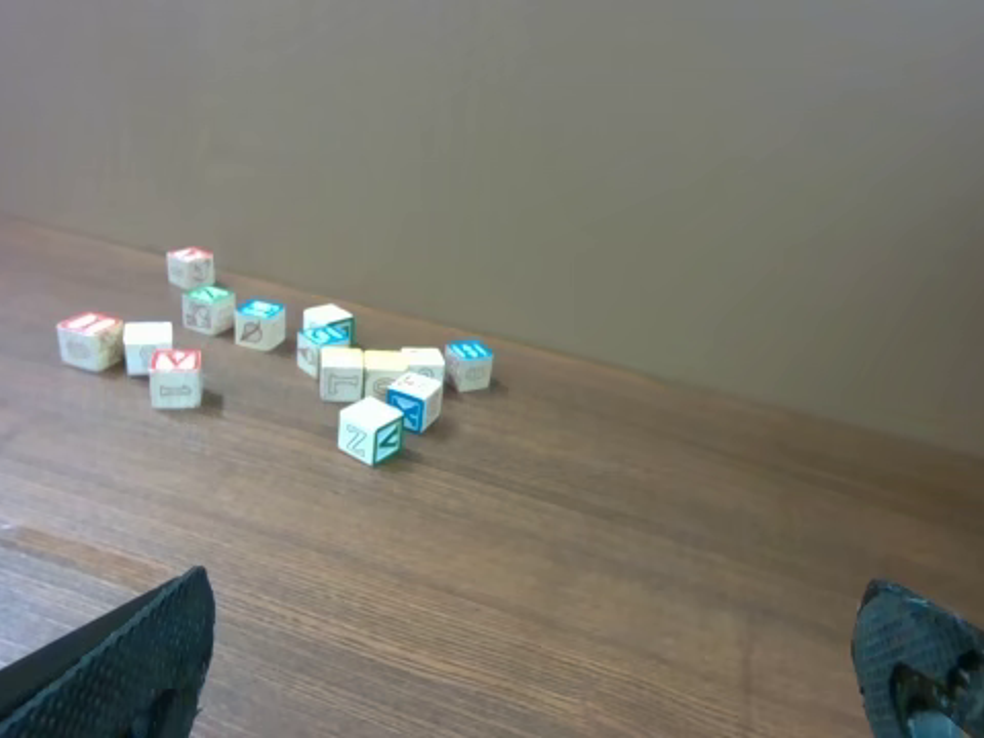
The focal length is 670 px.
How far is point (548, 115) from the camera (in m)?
0.568
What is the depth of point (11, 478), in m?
0.363
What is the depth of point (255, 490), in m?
0.390
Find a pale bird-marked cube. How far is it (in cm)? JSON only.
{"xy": [93, 329], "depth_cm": 47.0}
